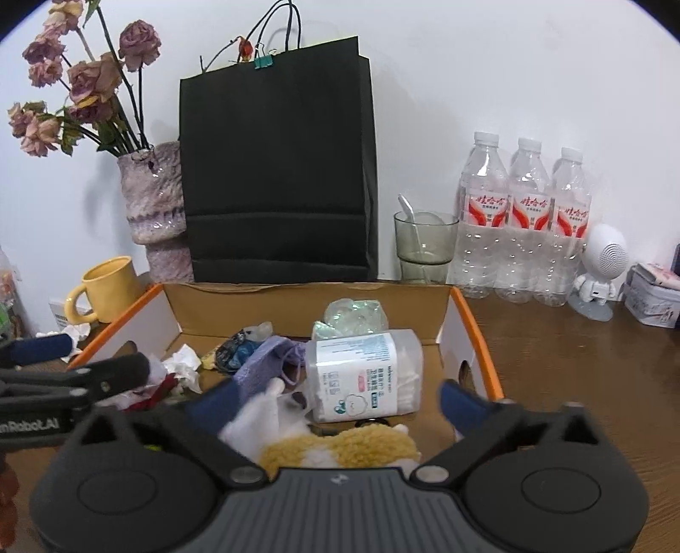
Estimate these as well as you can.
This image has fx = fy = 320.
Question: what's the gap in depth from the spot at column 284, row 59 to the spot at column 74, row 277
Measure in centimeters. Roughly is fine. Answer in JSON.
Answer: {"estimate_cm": 44}

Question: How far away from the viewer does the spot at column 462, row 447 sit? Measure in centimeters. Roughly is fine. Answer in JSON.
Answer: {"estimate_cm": 7}

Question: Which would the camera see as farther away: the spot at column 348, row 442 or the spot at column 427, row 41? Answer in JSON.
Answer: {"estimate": "spot at column 427, row 41"}

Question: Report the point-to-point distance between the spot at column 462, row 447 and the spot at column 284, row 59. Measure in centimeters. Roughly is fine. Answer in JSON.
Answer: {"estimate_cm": 38}

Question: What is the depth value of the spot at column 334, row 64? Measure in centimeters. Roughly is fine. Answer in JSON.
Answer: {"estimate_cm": 25}

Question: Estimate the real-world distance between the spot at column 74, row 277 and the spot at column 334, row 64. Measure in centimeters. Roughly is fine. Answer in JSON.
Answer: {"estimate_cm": 95}

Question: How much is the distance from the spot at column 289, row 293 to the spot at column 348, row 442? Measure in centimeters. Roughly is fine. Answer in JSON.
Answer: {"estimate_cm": 18}

